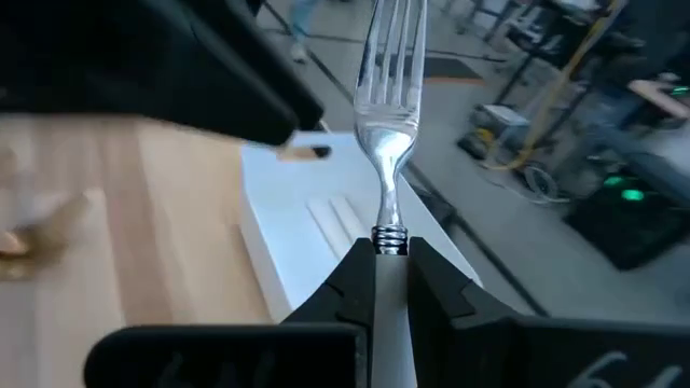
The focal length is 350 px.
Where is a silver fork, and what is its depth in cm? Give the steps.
Pixel: (386, 109)
Edges: (356, 122), (417, 128)
Size in the image = sqrt((417 - 356)**2 + (128 - 122)**2) = 61 px
Physical size ~ 2.0 cm
Depth = focal length * physical size / size in the image = 350 * 2.0 / 61 = 11.5 cm
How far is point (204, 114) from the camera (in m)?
0.107
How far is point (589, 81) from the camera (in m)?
2.600
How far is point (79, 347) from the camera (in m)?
0.214
